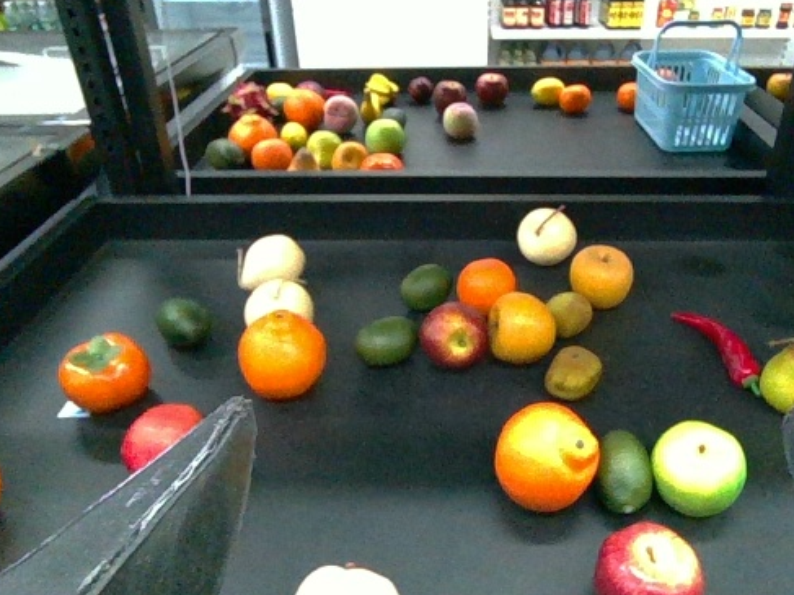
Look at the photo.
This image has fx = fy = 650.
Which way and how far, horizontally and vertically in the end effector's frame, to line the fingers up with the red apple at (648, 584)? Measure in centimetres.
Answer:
To line the gripper up with the red apple at (648, 584) in its own frame, it should move 12.6 cm right and 35.6 cm down.
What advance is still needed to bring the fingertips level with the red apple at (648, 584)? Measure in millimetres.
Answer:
The along-axis distance from the fingertips to the red apple at (648, 584) works out to 218 mm.
